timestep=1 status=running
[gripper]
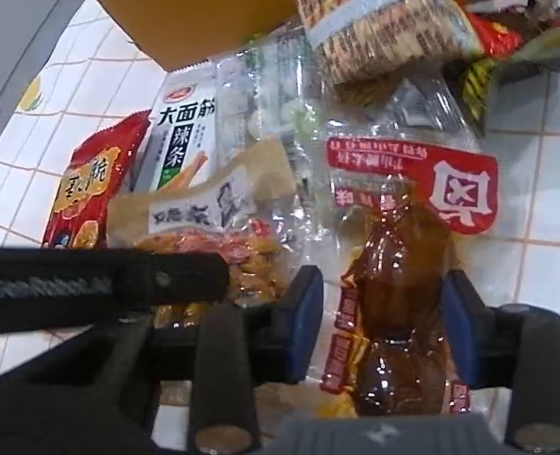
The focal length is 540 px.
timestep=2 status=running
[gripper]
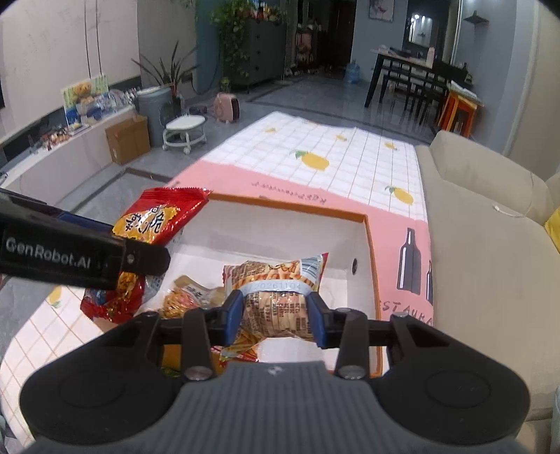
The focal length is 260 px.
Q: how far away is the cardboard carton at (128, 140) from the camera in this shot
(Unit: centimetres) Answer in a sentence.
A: Measured from the camera, the cardboard carton at (128, 140) is 138.7 cm away.
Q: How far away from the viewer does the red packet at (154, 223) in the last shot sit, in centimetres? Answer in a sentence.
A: From where the picture was taken, the red packet at (154, 223) in the last shot is about 16.4 cm away.
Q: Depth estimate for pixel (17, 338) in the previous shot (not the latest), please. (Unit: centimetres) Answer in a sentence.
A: The camera is separated from pixel (17, 338) in the previous shot (not the latest) by 31.8 cm.
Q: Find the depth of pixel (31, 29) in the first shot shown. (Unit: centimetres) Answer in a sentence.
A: The depth of pixel (31, 29) in the first shot shown is 153.4 cm.
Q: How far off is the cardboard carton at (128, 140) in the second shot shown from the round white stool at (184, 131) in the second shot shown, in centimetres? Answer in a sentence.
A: A string stretched from the round white stool at (184, 131) in the second shot shown to the cardboard carton at (128, 140) in the second shot shown would measure 37.8 cm.
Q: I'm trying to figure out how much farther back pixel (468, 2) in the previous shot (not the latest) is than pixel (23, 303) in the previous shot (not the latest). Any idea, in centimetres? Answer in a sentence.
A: The depth gap between pixel (23, 303) in the previous shot (not the latest) and the farther pixel (468, 2) in the previous shot (not the latest) is 14.6 cm.
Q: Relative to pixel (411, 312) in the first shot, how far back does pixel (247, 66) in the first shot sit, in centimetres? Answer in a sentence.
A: Along the depth axis, pixel (247, 66) in the first shot lies beyond pixel (411, 312) in the first shot by 13.3 cm.
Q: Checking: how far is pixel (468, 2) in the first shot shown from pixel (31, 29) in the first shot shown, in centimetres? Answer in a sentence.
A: Pixel (468, 2) in the first shot shown and pixel (31, 29) in the first shot shown sit about 164.7 cm from each other.
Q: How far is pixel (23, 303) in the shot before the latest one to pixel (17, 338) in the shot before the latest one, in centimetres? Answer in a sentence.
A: The vector from pixel (23, 303) in the shot before the latest one to pixel (17, 338) in the shot before the latest one has a length of 25.2 cm.
